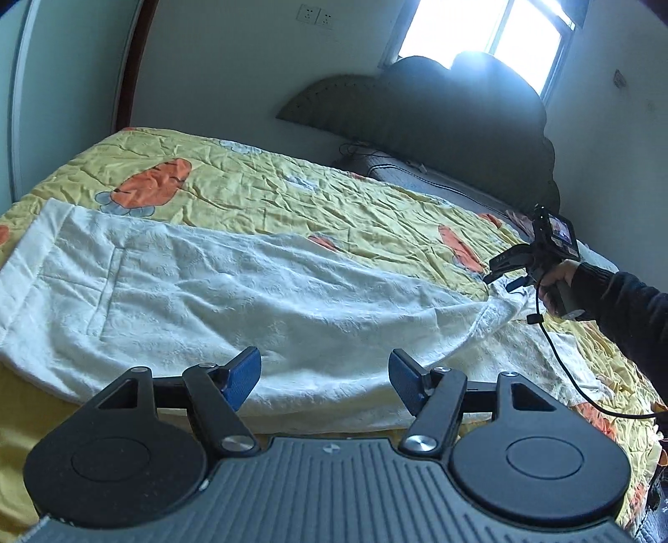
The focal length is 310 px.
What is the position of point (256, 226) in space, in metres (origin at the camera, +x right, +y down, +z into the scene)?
(-0.098, -0.072, 0.403)

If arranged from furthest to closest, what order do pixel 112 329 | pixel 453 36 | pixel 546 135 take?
1. pixel 546 135
2. pixel 453 36
3. pixel 112 329

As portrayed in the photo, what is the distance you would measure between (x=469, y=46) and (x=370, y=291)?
5.549 ft

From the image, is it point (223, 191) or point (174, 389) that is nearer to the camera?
point (174, 389)

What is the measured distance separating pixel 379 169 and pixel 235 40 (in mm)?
880

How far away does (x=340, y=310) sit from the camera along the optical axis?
0.297 metres

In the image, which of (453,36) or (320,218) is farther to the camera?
(453,36)

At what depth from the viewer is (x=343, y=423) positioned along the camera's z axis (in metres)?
0.208

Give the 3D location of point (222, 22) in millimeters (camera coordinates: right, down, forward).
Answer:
(-473, -1135, 956)

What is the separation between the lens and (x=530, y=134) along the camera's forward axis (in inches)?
58.43

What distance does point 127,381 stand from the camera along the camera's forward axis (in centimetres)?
7.9

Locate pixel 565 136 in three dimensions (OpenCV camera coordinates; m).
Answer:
(1.660, -1.021, 1.554)

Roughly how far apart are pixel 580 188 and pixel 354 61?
76.22 inches

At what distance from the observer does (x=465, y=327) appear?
33.7cm

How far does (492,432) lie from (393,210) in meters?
0.625

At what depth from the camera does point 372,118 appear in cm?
133.7

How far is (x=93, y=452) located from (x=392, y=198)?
0.760 metres

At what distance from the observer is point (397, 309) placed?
13.93 inches

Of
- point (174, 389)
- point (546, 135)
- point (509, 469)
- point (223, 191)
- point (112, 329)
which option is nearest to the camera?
point (509, 469)

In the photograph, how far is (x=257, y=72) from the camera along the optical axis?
45.05 inches

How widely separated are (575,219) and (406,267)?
229.0 centimetres

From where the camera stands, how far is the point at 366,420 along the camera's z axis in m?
0.215

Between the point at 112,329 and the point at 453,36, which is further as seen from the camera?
the point at 453,36
